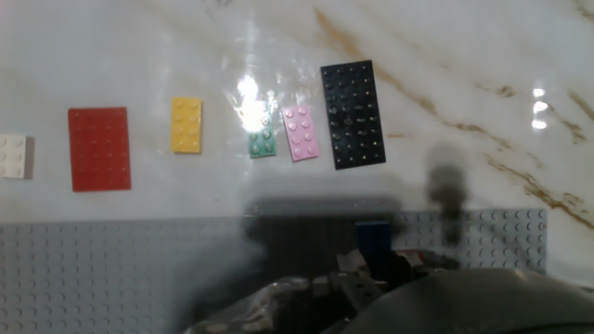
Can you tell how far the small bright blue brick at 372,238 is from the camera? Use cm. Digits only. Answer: 19.6
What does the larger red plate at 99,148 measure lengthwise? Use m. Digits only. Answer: 0.047
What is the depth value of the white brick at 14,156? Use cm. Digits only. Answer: 23.4
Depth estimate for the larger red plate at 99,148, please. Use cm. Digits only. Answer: 24.3
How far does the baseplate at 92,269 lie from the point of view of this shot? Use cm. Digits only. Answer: 24.4
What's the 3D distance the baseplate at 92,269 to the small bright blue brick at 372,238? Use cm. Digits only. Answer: 16.4
